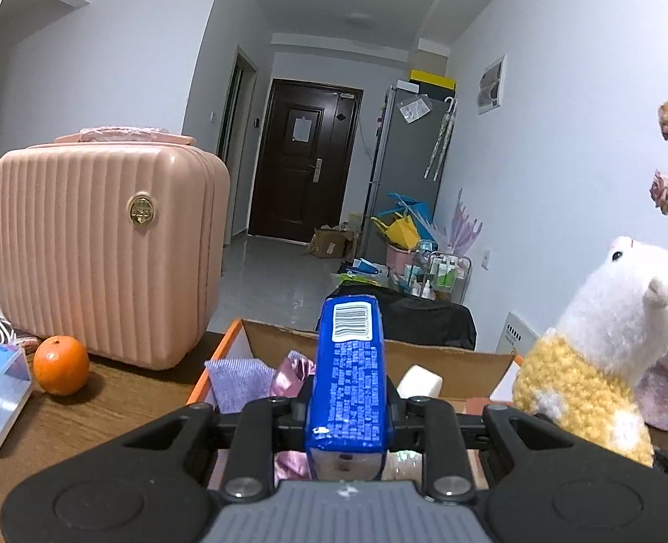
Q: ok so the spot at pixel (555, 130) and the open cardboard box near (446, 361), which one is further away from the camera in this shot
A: the spot at pixel (555, 130)
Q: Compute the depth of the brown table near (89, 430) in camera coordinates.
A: ~23.7 centimeters
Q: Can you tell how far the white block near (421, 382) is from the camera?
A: ~31.8 centimeters
